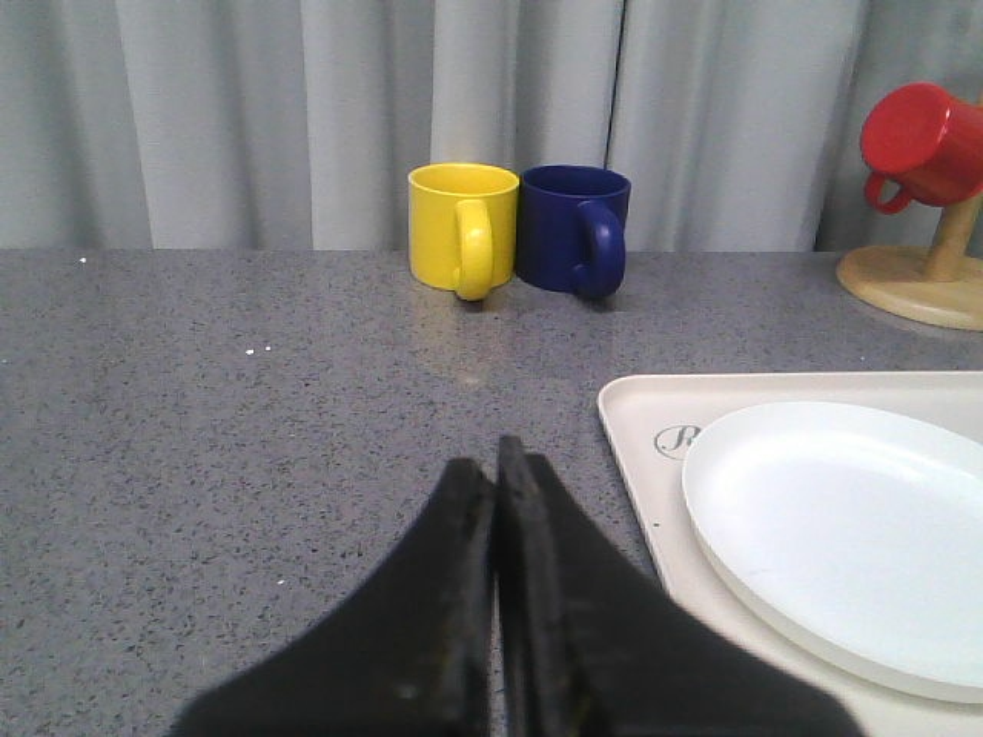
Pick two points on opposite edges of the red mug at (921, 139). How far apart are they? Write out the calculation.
Real size ≈ 8.4 cm
Endpoints: (921, 82), (921, 201)
Size in pixels = 201 − 82 = 119 px
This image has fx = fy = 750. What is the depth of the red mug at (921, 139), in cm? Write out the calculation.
Distance from the camera = focal length × real size ÷ size in pixels = 750 × 8.4 ÷ 119 = 52.9 cm
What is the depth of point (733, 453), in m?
0.405
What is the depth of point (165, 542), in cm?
34.5
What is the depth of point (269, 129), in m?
0.648
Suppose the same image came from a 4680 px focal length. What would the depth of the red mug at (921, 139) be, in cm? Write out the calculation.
Distance from the camera = focal length × real size ÷ size in pixels = 4680 × 8.4 ÷ 119 = 330.4 cm
